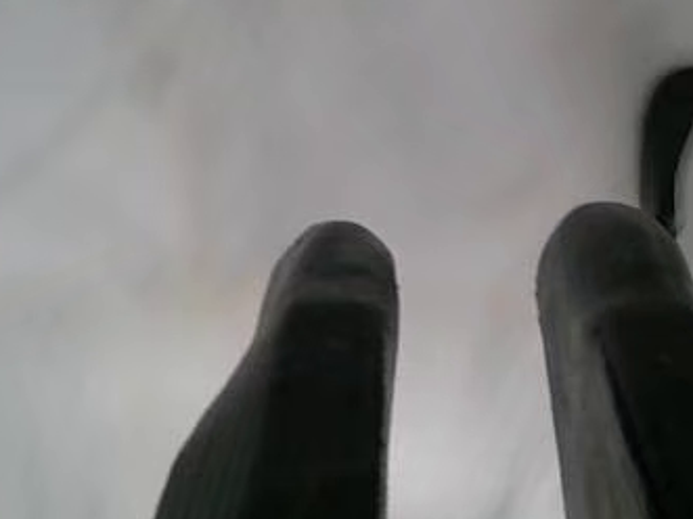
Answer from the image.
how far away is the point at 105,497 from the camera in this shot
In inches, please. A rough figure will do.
Maybe 29 inches.
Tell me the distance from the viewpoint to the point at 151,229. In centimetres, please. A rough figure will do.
68 centimetres.
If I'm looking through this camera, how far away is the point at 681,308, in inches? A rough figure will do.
Roughly 3 inches.
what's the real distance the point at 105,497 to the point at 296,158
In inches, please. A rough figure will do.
Estimated: 13 inches.
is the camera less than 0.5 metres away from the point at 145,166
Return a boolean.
false
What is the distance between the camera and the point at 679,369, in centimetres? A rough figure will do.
It's about 7 centimetres away.
